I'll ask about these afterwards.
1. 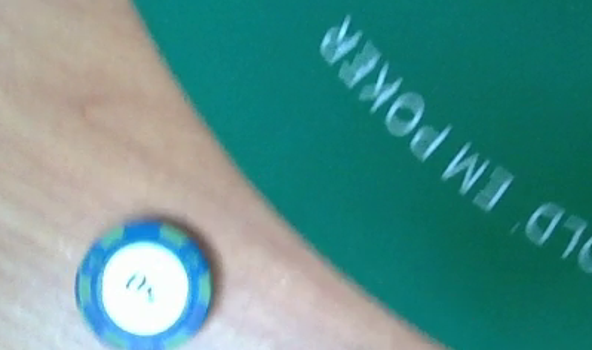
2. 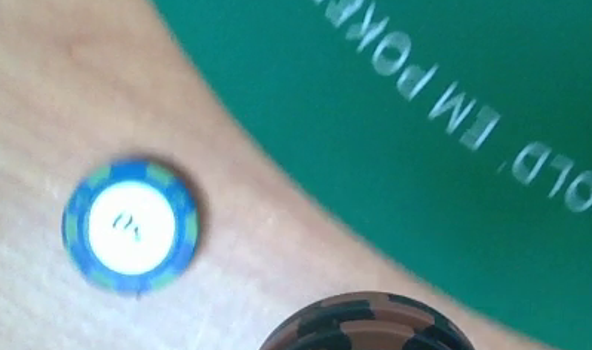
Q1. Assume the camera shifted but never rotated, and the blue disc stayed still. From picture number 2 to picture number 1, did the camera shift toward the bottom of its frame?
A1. no

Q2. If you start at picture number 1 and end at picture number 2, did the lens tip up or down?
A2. down

